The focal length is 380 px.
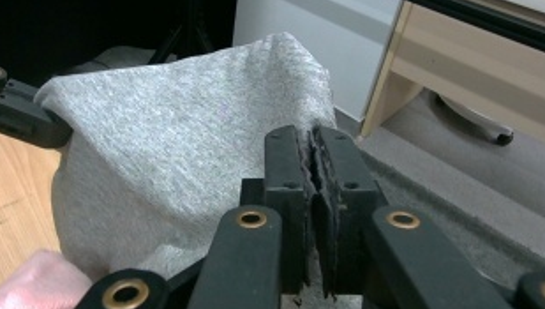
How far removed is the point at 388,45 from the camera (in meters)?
1.331

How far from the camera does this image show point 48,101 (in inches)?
8.15

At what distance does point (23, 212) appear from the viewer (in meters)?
0.422

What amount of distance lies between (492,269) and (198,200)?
1.276 metres

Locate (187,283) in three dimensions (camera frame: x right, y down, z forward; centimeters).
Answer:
(-1.4, 2.1, 6.5)

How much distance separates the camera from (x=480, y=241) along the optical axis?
1251 millimetres

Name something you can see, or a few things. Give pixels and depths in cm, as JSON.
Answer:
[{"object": "cloth", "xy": [180, 152], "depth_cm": 17.6}]

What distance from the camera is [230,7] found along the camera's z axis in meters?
1.551

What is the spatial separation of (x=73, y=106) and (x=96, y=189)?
4.5 centimetres

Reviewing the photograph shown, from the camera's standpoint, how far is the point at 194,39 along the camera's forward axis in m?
1.547

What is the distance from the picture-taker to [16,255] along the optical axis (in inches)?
15.16

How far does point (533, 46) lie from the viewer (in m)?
0.765

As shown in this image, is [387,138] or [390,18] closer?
[390,18]

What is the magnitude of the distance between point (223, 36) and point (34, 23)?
696mm

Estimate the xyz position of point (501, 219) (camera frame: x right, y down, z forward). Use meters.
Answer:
(0.793, 0.225, 1.331)

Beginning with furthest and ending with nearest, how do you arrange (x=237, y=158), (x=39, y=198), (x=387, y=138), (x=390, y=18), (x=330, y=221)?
(x=387, y=138) → (x=390, y=18) → (x=39, y=198) → (x=237, y=158) → (x=330, y=221)

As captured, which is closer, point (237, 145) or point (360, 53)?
point (237, 145)

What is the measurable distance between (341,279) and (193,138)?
114 mm
